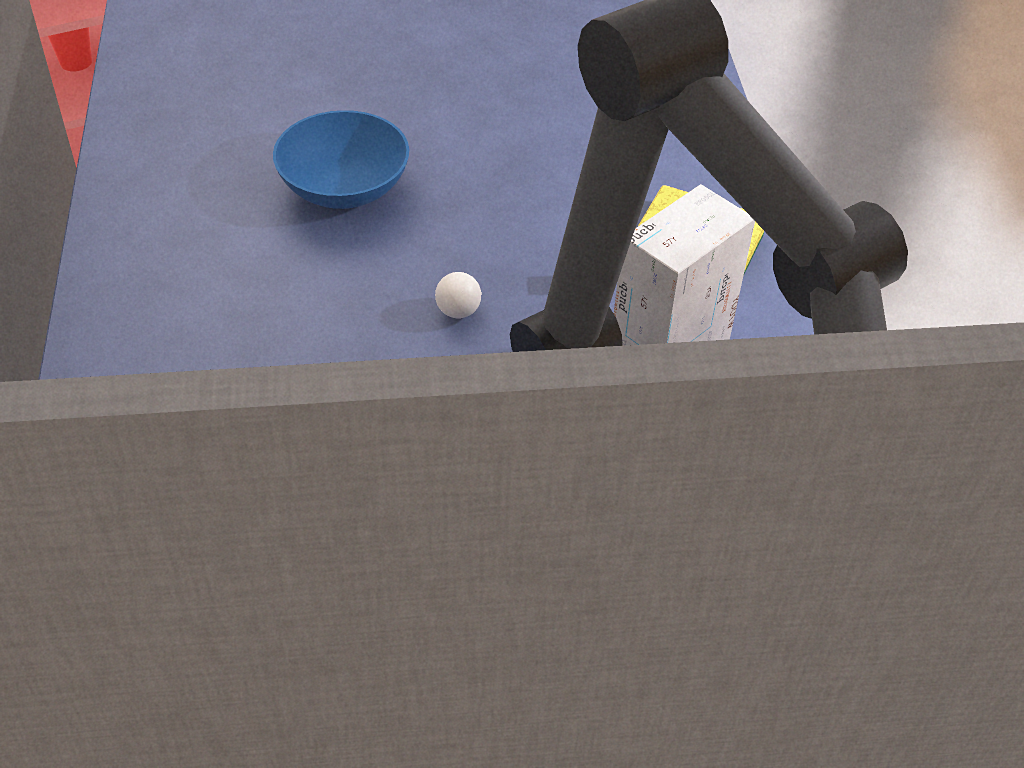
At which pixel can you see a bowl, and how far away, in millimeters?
(341,158), 1372 millimeters

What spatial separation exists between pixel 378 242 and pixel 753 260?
1.211ft

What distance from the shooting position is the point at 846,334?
0.518 metres

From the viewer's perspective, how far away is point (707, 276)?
108.0cm

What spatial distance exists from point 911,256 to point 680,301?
50.46 inches

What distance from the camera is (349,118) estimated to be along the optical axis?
1365 mm

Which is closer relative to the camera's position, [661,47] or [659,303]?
[661,47]

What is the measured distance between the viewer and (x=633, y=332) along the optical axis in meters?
1.124

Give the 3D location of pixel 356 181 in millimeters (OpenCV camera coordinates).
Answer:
(-160, -208, 1350)

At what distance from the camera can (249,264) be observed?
1270mm

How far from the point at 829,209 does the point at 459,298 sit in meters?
0.428

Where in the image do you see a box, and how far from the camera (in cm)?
(684, 272), 104.4 cm

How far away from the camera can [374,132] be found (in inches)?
53.72

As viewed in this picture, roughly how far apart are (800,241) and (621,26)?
7.87 inches

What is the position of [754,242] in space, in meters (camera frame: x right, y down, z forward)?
(0.235, -0.137, 1.275)

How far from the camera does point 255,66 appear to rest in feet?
4.874

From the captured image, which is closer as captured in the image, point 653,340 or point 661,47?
point 661,47

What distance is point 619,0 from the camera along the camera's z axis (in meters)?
1.595

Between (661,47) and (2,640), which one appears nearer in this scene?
(2,640)
